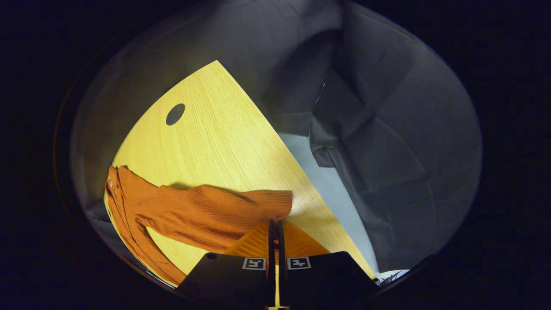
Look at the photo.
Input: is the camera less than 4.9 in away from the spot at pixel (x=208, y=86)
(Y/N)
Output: N
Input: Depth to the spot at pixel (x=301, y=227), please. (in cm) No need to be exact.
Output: 14 cm
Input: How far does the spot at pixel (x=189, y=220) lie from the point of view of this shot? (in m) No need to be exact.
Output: 0.14 m
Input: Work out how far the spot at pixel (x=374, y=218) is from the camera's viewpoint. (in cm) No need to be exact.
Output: 58 cm
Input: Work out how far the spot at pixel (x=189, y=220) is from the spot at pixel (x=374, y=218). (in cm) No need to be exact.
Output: 87 cm
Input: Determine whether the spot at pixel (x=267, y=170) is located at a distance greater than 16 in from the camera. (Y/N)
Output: N
